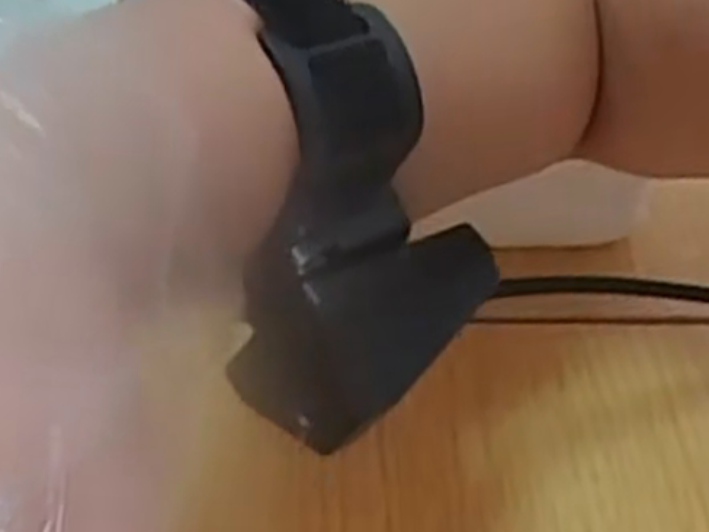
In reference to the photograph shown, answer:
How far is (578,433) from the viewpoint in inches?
14.97

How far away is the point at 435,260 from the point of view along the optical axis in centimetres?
27.1

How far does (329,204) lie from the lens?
0.821 ft

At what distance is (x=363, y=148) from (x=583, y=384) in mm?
170

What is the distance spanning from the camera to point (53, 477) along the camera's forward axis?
0.16 metres

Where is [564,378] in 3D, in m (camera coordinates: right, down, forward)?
(0.067, 0.036, 0.391)

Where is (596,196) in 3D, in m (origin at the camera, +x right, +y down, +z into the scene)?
(0.086, -0.026, 0.427)

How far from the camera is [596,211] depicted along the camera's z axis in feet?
1.41

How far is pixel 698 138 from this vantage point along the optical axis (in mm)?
329

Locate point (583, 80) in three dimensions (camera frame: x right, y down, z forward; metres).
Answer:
(0.062, -0.051, 0.320)

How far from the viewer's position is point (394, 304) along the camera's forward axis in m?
0.26

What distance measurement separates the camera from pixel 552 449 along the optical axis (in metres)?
0.38

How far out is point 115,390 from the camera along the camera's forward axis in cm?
16.7
